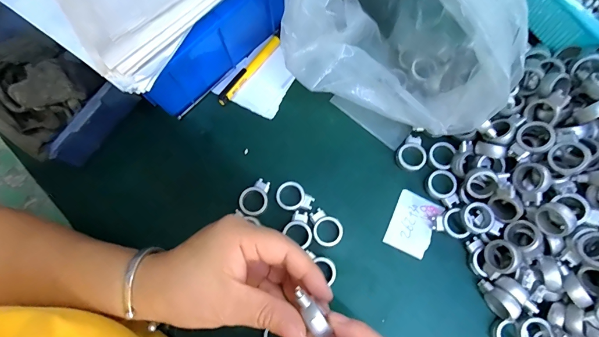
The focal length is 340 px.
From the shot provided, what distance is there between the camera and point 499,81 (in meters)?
0.243

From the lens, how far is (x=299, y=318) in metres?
0.198

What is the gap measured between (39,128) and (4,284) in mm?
129

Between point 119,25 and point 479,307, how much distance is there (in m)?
0.360

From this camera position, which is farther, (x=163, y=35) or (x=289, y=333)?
(x=163, y=35)

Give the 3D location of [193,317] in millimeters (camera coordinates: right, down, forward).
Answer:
(-62, 88, 199)

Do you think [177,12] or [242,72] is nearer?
[177,12]

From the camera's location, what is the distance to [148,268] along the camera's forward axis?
0.213 metres

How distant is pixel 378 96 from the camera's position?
0.281m

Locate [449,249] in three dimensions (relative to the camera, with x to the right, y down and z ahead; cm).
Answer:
(13.2, 7.1, 29.6)

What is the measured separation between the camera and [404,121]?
0.940 feet

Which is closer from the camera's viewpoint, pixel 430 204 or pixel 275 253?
pixel 275 253

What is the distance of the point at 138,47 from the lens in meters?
0.234

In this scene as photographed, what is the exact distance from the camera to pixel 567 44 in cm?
30.4

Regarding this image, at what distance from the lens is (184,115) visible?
13.15 inches

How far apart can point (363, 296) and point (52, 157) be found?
283mm

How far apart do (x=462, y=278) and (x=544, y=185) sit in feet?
0.327

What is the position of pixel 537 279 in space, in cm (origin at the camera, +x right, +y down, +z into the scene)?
(18.8, 8.7, 26.5)

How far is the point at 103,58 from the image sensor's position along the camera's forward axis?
0.234 meters

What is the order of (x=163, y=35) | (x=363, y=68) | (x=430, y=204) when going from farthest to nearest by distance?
1. (x=430, y=204)
2. (x=363, y=68)
3. (x=163, y=35)

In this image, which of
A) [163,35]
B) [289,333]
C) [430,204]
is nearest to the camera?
[289,333]

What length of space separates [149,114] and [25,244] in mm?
154
